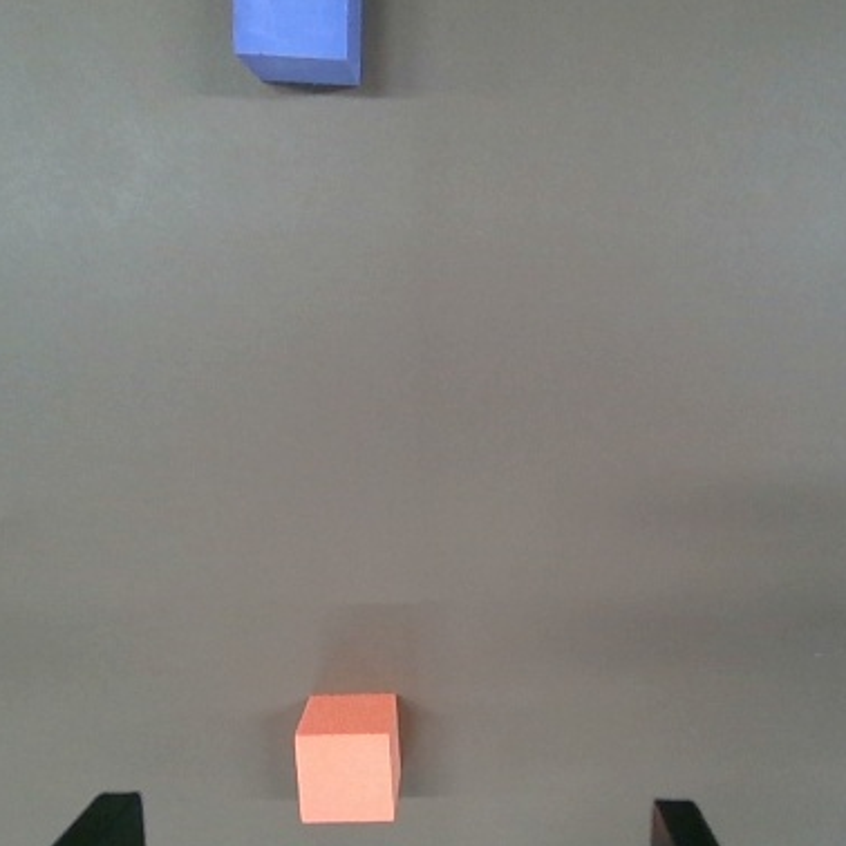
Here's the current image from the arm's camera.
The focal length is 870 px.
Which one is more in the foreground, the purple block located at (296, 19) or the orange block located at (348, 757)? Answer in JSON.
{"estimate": "purple block"}

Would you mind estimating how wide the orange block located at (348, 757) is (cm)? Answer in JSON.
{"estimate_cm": 6.7}

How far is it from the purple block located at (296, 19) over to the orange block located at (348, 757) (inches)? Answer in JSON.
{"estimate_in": 16.7}

